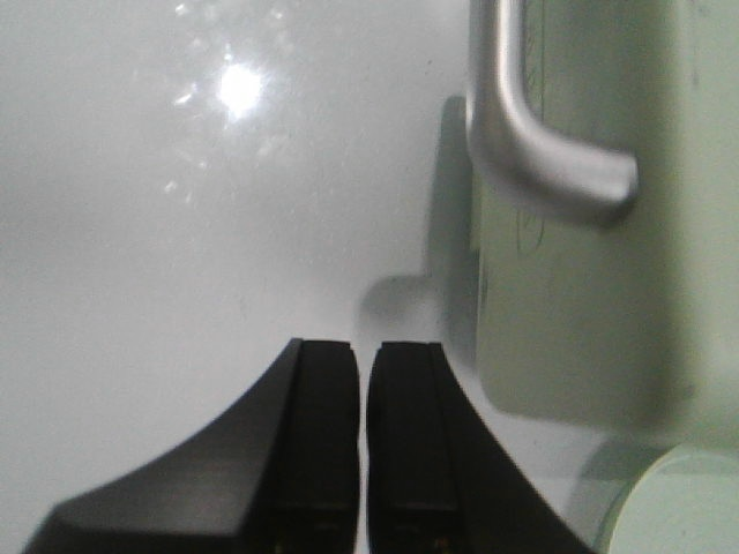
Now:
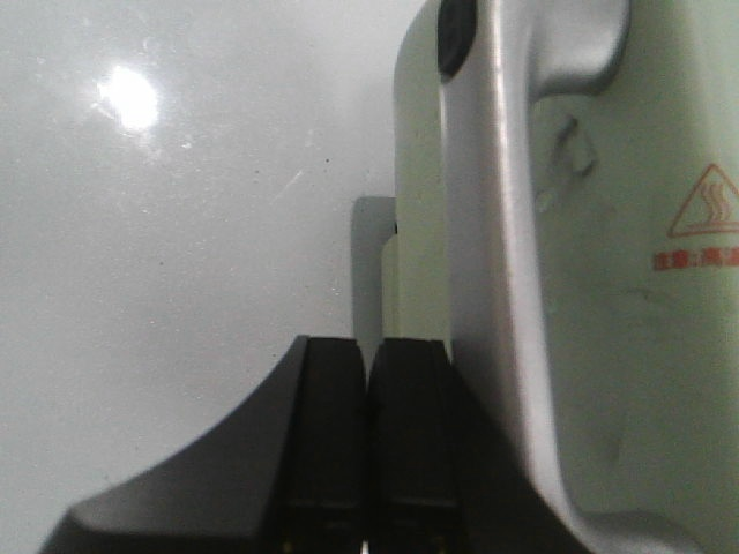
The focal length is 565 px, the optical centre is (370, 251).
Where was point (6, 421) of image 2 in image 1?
[171, 249]
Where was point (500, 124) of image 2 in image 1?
out of view
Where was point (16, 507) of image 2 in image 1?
[175, 315]
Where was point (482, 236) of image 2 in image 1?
out of view
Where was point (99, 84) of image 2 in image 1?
out of view
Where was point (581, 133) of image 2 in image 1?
out of view
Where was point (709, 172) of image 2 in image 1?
out of view
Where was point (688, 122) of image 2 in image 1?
out of view
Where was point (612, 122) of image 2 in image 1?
out of view
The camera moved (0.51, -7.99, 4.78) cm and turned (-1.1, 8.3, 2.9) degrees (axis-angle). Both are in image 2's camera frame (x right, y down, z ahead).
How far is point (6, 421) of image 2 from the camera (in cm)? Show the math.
Same point in image 1: (171, 249)
Lens distortion: small
Without the rotation = (171, 249) rotated by (1.1, -8.3, -2.9) degrees = (73, 251)
Parallax in y = 251 - 421 = -170 px
Pixels from centre = 251 - 251 = 0 px
Depth = (focal length · move down - pixels from centre · move ahead) / parallax = (565 · (-7.99) - 0 · 4.78) / (-170) = (-4514.35 - 0) / (-170) = -4514.35 / (-170) = 26.6 cm
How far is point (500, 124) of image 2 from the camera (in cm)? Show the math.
Same point in image 1: out of view, so can't triangulate
Depth ≈ 11.3 cm
